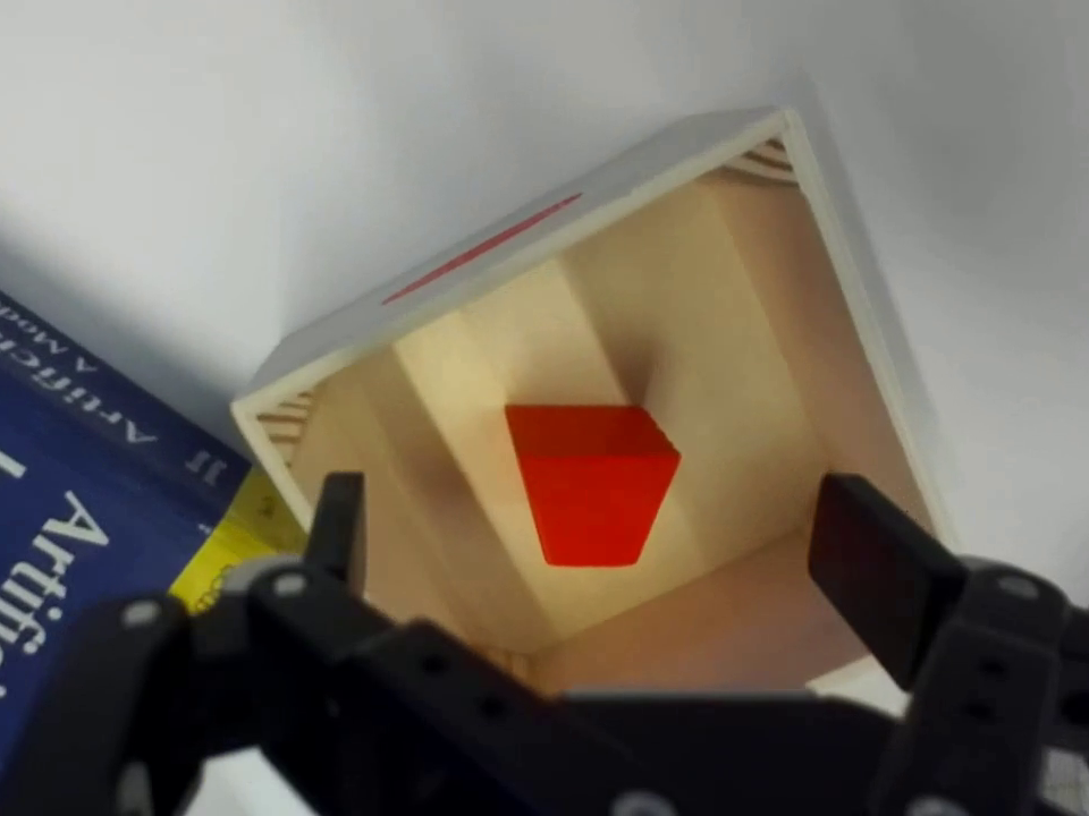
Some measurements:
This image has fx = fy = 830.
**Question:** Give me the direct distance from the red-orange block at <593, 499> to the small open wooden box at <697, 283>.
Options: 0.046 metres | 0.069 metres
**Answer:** 0.069 metres

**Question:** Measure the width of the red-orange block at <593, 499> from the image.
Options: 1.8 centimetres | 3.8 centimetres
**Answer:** 3.8 centimetres

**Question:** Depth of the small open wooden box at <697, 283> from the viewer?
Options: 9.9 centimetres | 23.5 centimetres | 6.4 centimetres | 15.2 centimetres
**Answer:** 23.5 centimetres

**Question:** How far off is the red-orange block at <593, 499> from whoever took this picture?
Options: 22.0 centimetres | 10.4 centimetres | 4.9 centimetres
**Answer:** 22.0 centimetres

